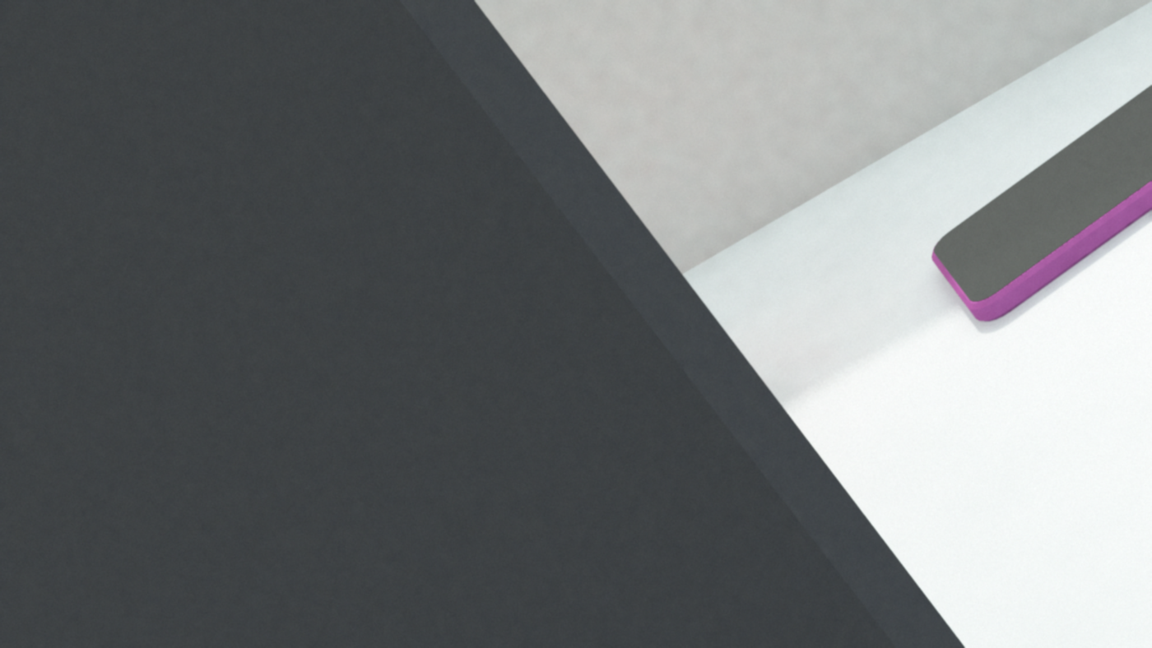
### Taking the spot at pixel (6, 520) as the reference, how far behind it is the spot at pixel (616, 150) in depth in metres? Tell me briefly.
Around 0.68 meters deeper.

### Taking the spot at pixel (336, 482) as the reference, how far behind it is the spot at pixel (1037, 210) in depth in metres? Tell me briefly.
Around 0.54 meters deeper.

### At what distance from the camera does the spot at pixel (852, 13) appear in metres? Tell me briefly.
Estimated at 1.36 meters.

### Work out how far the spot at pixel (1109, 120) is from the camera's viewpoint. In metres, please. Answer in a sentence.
The spot at pixel (1109, 120) sits about 1.25 meters away.

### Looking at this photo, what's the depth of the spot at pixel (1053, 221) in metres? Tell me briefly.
Estimated at 1.21 meters.

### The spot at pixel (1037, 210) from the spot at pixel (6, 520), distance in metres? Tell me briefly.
Around 0.58 meters.

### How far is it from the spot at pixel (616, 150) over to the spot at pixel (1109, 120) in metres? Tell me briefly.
About 0.22 meters apart.

